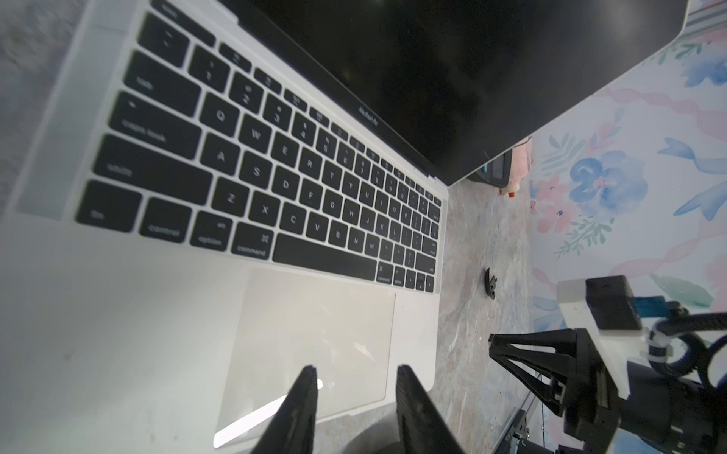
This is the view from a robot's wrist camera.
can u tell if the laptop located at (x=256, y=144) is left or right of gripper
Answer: From what I can see, left.
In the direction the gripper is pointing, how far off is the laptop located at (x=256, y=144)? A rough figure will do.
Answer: Estimated 9 centimeters.
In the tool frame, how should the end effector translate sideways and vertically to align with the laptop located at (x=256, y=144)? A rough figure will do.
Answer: It's 6 centimeters to the left and 6 centimeters up.
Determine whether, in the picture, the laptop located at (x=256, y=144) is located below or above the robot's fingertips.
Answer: The laptop located at (x=256, y=144) appears above the robot's fingertips in the picture.
